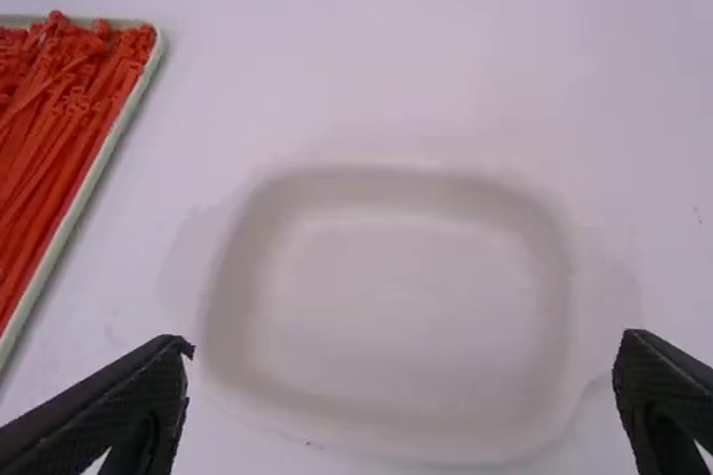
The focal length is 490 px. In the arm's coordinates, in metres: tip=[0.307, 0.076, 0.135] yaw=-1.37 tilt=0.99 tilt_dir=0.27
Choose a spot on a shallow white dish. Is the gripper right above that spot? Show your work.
Shallow white dish: at (405, 312)
Where the gripper would land: (442, 424)
Offset right in the picture ≈ -0.018 m
Offset up in the picture ≈ 0.057 m
Picture right, in the arm's axes = (cos(yaw), sin(yaw)) = (cos(-1.37), sin(-1.37)) = (0.199, -0.980)
Picture up, in the arm's axes = (-sin(yaw), cos(yaw)) = (0.980, 0.199)
Move = offset right * picture right + offset up * picture up = -0.018 * (0.199, -0.980) + 0.057 * (0.980, 0.199) = (0.052, 0.029) m
Target = tip + move = (0.307, 0.076) + (0.052, 0.029) = (0.359, 0.105) m
Length of the move = sqrt(0.052^2 + 0.029^2) = 0.060 m
Lined up (within 0.02 m)? 0.060 >= 0.02, so no
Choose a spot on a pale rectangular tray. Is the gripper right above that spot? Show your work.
Pale rectangular tray: at (9, 337)
Where the gripper would land: (442, 424)
Offset right in the picture ≈ -0.248 m
Offset up in the picture ≈ 0.047 m
Picture right, in the arm's axes = (cos(yaw), sin(yaw)) = (cos(-1.37), sin(-1.37)) = (0.199, -0.980)
Picture up, in the arm's axes = (-sin(yaw), cos(yaw)) = (0.980, 0.199)
Move = offset right * picture right + offset up * picture up = -0.248 * (0.199, -0.980) + 0.047 * (0.980, 0.199) = (-0.003, 0.252) m
Target = tip + move = (0.307, 0.076) + (-0.003, 0.252) = (0.304, 0.328) m
Length of the move = sqrt((-0.003)^2 + 0.252^2) = 0.252 m
Lined up (within 0.02 m)? 0.252 >= 0.02, so no
